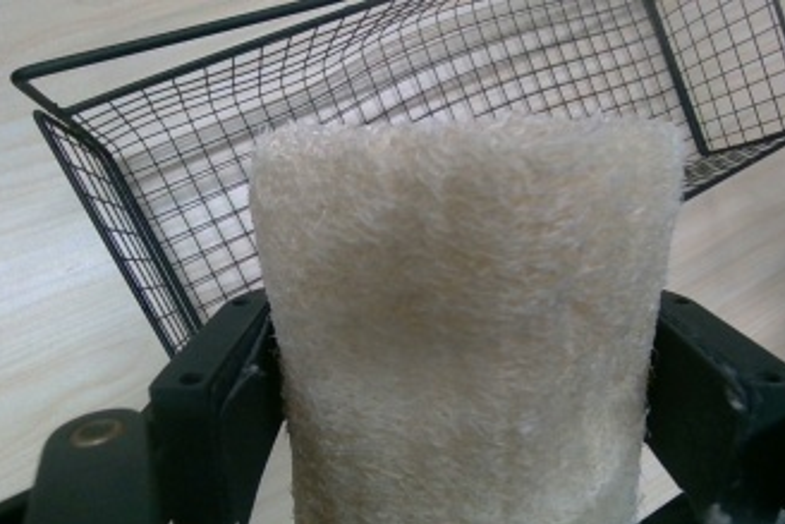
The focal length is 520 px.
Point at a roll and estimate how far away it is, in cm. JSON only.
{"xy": [465, 348], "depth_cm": 6.8}
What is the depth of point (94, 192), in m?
0.263
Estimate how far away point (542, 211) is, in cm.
6.1
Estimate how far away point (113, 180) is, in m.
0.261
